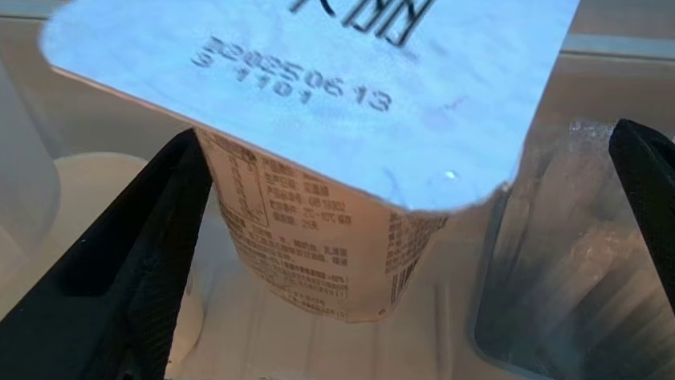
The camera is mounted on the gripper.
Camera distance of the spot at (456, 360)? 10.3 inches
Length of the straight line joining the spot at (263, 311) and the spot at (456, 360)? 3.9 inches
What's the range from the camera to the spot at (201, 282)? 11.3 inches
What's the z-distance of the spot at (199, 370) from the camera? 10.3 inches
Guess how far the spot at (266, 319) is from the lens. 10.7 inches
How far away from the viewer does the spot at (354, 379) sit? 10.0 inches
